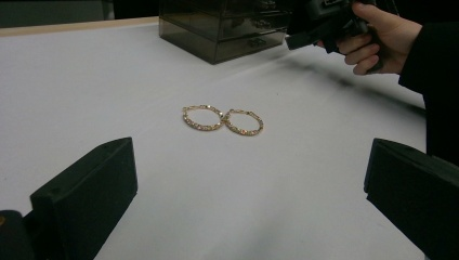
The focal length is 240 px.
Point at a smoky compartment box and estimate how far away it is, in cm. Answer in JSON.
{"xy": [223, 29], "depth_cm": 33.6}
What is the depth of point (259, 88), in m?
0.333
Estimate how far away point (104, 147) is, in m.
0.080
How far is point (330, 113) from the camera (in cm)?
31.8
